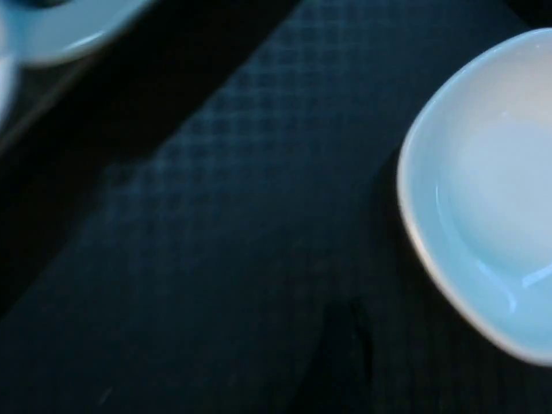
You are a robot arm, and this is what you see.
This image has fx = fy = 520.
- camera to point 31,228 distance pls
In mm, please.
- 218 mm
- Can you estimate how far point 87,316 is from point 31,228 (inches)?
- 1.7 in
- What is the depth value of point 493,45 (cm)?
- 26.5 cm
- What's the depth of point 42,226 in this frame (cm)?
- 21.9 cm
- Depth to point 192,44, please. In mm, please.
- 240 mm
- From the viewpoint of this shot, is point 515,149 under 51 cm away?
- yep
